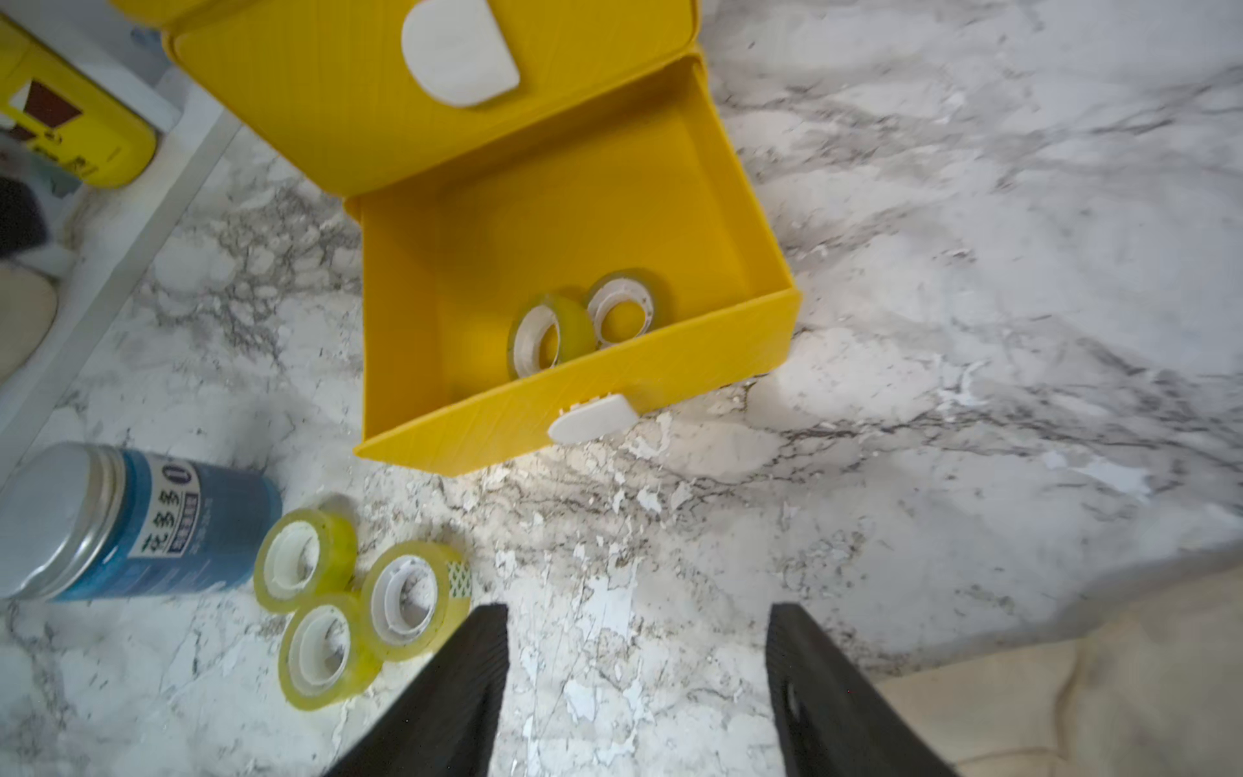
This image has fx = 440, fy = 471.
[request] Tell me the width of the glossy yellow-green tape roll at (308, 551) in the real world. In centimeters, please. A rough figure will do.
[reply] I'd estimate 5 cm.
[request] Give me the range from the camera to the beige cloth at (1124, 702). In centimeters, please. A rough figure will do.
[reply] About 14 cm from the camera.
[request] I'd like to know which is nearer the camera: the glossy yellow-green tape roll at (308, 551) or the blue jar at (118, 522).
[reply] Pretty sure it's the blue jar.
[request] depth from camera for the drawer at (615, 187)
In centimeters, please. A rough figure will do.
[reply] 27 cm, roughly.
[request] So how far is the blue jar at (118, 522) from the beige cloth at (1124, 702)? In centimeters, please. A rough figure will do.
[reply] ~39 cm
